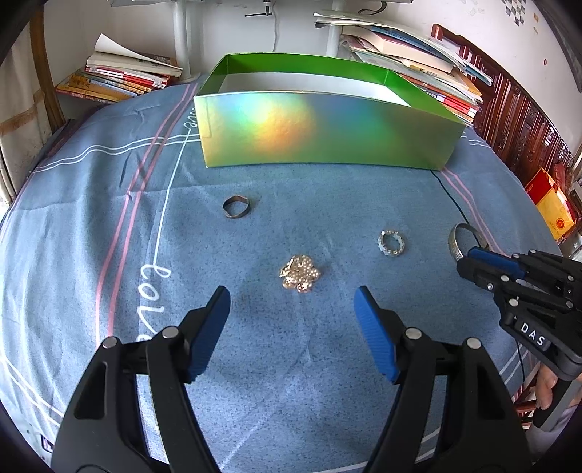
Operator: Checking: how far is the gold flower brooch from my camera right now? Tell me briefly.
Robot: Looks like 12.6 centimeters.
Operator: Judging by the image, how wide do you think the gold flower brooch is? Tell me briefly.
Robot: That'd be about 2.3 centimeters.
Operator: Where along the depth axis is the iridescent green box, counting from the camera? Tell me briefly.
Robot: Looks like 17.6 centimeters.
